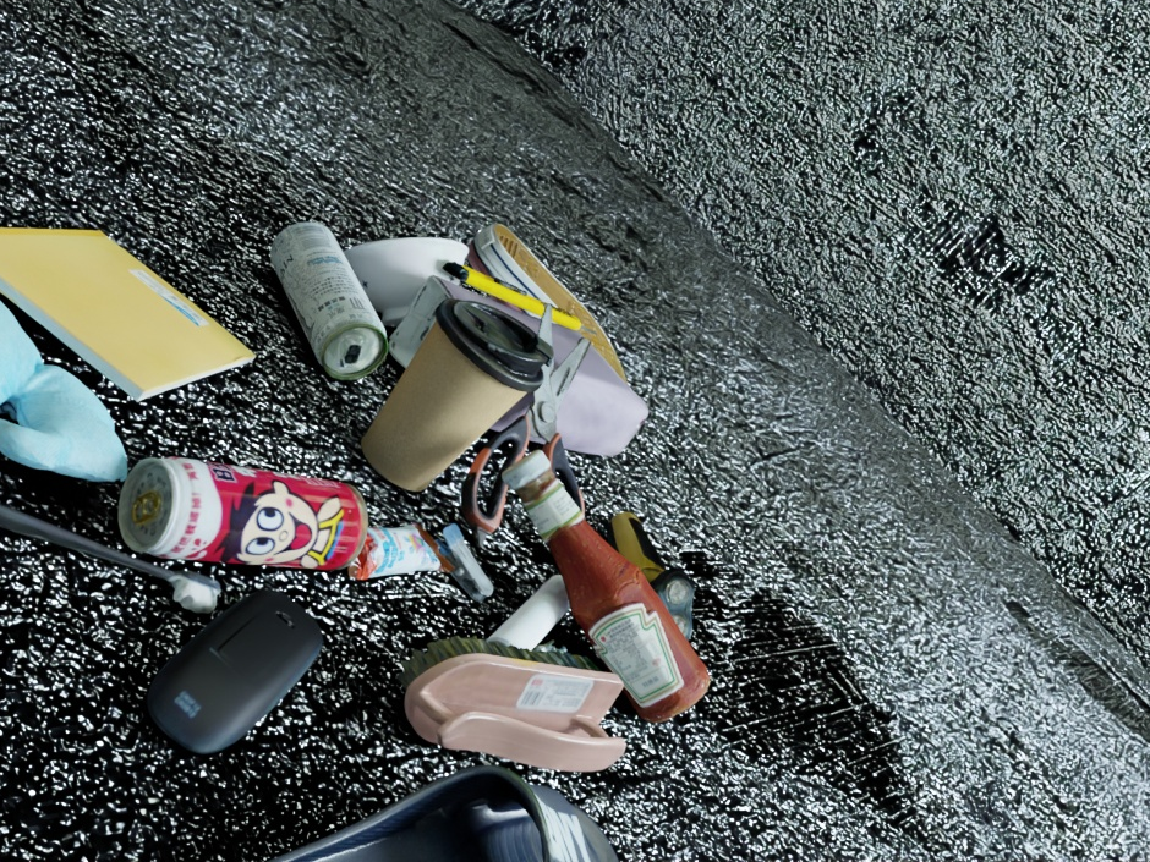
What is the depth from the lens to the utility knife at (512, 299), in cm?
102.6
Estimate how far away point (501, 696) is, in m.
0.610
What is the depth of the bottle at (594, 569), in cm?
78.9
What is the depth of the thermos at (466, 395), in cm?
81.6
